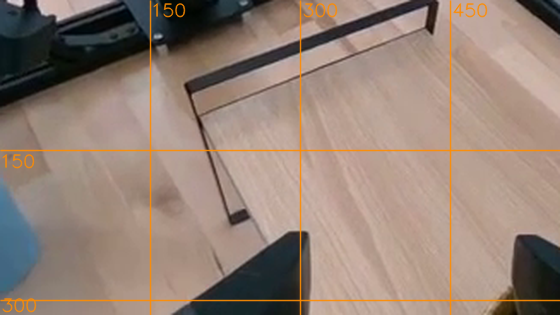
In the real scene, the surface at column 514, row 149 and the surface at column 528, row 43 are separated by 0.316 m, point to point.
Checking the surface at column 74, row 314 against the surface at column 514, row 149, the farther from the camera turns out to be the surface at column 74, row 314.
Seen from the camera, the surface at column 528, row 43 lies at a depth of 0.632 m.
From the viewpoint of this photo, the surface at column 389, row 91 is 0.412 m away.
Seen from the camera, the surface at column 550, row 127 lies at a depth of 0.557 m.
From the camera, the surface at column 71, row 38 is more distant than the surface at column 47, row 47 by 0.206 m.
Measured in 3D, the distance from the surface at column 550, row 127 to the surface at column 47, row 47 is 0.470 m.
